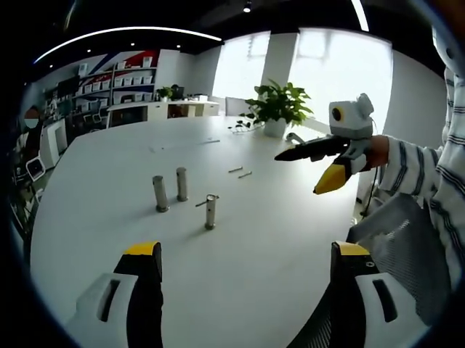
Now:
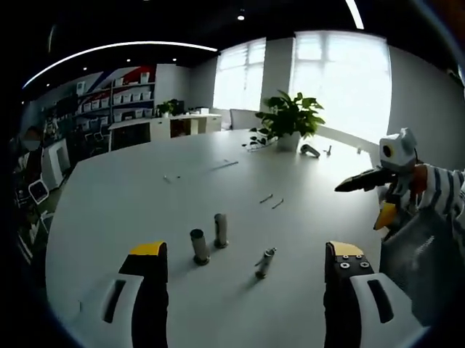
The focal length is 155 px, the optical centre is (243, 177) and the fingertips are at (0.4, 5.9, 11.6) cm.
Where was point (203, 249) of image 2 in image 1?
[162, 195]
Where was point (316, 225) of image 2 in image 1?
[278, 195]
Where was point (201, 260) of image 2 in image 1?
[161, 208]
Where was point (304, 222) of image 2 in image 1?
[267, 192]
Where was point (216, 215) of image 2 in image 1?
[178, 168]
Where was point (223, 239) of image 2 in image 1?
[183, 193]
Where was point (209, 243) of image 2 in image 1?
[172, 197]
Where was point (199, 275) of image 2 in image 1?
[157, 220]
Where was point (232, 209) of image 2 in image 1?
[202, 174]
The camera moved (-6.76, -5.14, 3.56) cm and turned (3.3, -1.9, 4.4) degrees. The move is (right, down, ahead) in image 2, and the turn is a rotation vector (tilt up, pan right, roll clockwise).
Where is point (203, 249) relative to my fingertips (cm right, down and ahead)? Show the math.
Same point in image 1: (162, 195)
Lens distortion: too large to triangulate
Depth ≈ 20.2 cm
Right of the camera ≈ -5.9 cm
Down from the camera ≈ 10.5 cm
Offset = (right, down, depth) - fingertips = (-5.9, 10.5, 20.2) - (0.4, 5.9, 11.6) = (-6.3, 4.6, 8.6) cm
Between the fingers? no
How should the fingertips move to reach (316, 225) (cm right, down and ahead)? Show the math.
Same point in image 1: (278, 195)
Lens distortion: too large to triangulate
Depth ≈ 31.6 cm
Right of the camera ≈ 16.8 cm
Down from the camera ≈ 11.2 cm
Offset = (right, down, depth) - fingertips = (16.8, 11.2, 31.6) - (0.4, 5.9, 11.6) = (16.4, 5.3, 20.0) cm
Between the fingers? no
